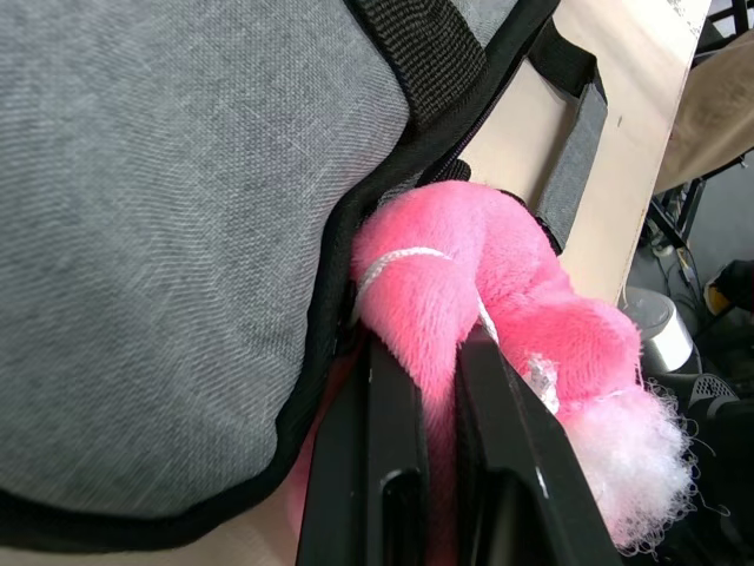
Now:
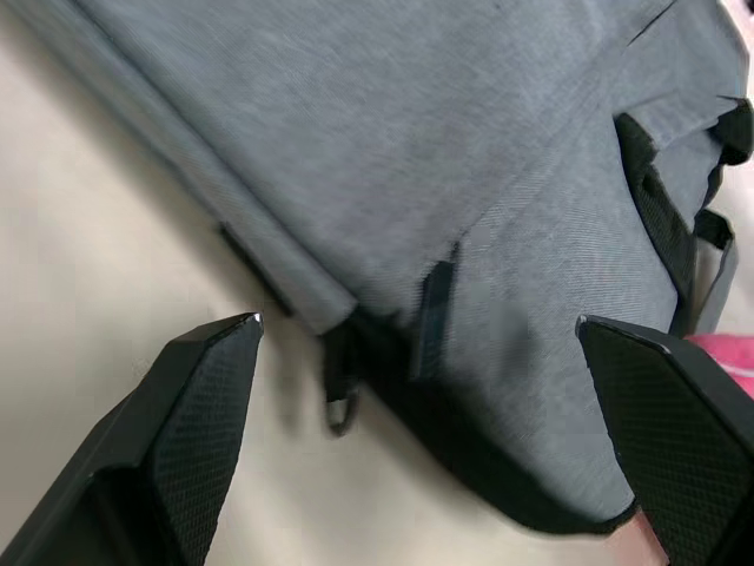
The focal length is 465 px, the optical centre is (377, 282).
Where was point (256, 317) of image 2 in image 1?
on the gripper
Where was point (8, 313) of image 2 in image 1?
out of view
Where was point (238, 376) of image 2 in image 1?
on the gripper
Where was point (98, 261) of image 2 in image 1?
out of view
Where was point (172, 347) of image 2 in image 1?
on the gripper
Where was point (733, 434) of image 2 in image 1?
on the gripper
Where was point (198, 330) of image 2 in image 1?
on the gripper
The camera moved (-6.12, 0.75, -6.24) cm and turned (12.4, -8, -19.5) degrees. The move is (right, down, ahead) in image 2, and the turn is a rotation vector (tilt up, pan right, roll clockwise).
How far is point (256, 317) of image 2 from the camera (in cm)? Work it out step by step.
Same point in image 1: it moves with the camera, so can't triangulate
Estimated depth ≈ 9.4 cm
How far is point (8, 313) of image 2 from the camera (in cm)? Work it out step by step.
Same point in image 1: out of view, so can't triangulate
Estimated depth ≈ 9.5 cm
